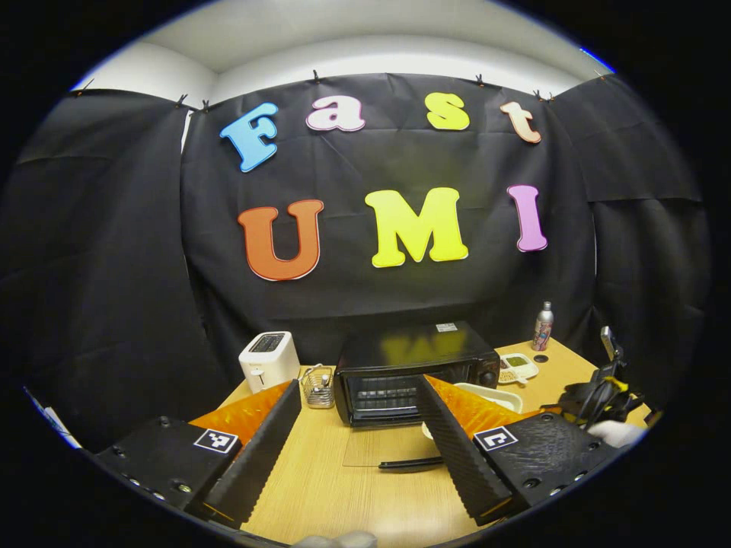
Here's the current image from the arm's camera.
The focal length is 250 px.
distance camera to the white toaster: 53.4 centimeters
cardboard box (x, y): not in frame
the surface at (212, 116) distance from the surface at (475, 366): 142.6 centimeters
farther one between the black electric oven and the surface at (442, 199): the surface at (442, 199)
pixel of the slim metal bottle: (543, 326)
